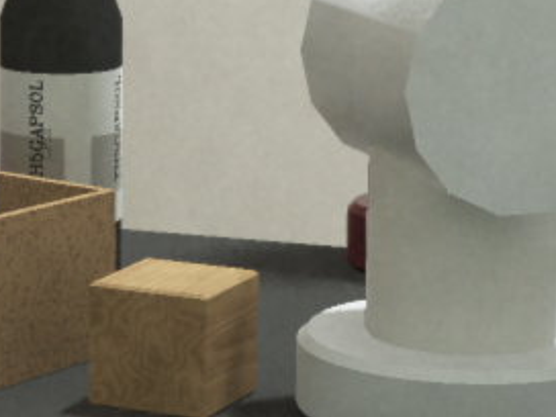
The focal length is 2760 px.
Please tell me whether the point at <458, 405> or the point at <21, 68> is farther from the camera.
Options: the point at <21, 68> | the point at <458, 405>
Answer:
the point at <21, 68>
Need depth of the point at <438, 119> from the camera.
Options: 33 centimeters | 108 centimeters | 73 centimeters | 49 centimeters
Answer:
108 centimeters
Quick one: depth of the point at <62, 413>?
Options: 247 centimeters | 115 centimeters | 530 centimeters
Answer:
115 centimeters
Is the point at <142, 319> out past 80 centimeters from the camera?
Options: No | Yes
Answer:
Yes
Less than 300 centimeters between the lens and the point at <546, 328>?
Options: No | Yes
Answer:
Yes
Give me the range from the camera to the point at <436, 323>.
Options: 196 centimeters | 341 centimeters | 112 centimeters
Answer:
112 centimeters
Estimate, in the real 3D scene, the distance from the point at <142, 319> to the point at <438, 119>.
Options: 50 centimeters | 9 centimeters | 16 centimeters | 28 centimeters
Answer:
16 centimeters
